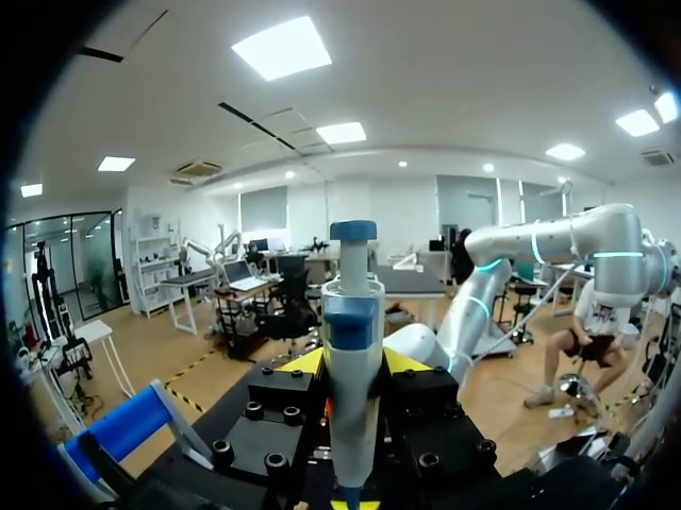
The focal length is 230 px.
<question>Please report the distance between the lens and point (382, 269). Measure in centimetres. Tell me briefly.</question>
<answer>The distance between the lens and point (382, 269) is 270 cm.</answer>
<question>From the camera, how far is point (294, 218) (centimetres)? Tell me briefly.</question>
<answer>The distance from the camera to point (294, 218) is 543 cm.</answer>
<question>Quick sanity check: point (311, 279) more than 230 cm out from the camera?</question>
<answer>yes</answer>
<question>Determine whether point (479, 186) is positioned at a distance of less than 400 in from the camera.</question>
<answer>yes</answer>
